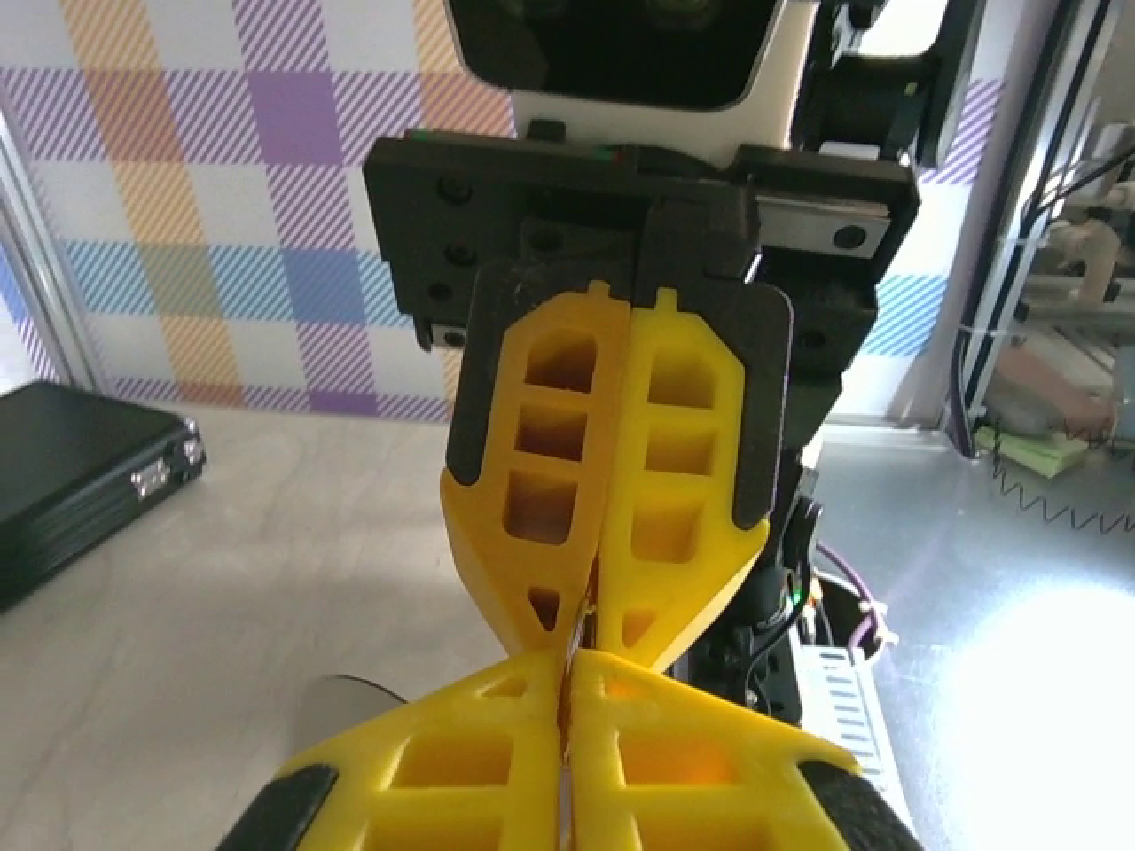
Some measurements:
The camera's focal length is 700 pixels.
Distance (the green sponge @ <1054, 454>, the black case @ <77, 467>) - 876 millimetres
